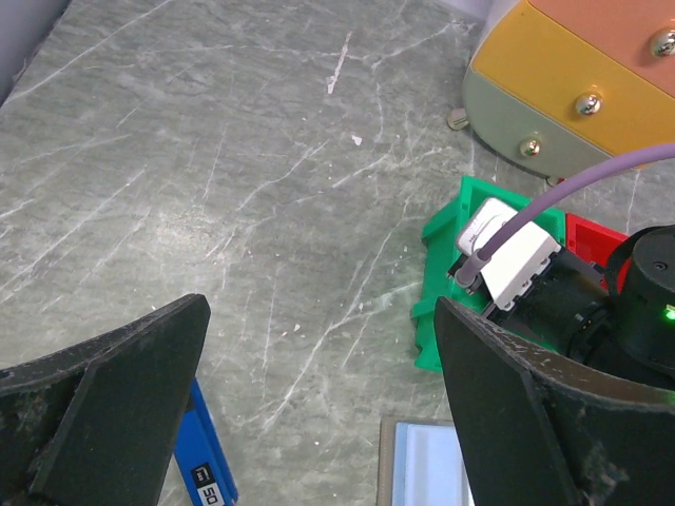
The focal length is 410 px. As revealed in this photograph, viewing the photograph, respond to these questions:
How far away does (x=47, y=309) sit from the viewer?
33.1cm

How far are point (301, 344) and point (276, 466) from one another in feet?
0.340

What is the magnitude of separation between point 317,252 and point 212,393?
0.530 feet

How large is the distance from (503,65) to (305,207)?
0.786 feet

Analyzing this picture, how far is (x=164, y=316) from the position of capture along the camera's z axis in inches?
4.80

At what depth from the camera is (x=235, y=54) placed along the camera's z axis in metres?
0.457

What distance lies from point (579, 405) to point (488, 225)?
0.673ft

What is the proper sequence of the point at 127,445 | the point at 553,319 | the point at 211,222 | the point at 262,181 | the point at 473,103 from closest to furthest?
the point at 127,445 < the point at 553,319 < the point at 211,222 < the point at 262,181 < the point at 473,103

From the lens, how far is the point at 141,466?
0.347ft

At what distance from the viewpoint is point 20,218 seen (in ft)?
1.133

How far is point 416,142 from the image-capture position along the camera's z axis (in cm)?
49.2

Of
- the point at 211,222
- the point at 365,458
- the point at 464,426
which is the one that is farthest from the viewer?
the point at 211,222

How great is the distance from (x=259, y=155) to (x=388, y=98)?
7.17 inches

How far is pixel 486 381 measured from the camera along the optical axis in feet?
0.352

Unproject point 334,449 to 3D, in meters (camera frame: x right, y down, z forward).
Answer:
(-0.001, 0.170, 0.361)

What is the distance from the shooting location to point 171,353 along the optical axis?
4.86 inches

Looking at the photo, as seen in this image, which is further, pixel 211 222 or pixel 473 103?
pixel 473 103

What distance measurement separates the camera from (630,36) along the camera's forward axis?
33.8cm

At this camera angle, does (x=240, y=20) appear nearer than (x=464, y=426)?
No

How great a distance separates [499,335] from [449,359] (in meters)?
0.029

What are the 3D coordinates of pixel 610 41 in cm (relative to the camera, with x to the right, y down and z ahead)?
(23.2, -18.2, 34.7)

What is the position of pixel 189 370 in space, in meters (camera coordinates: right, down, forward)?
(-0.050, 0.039, 0.139)
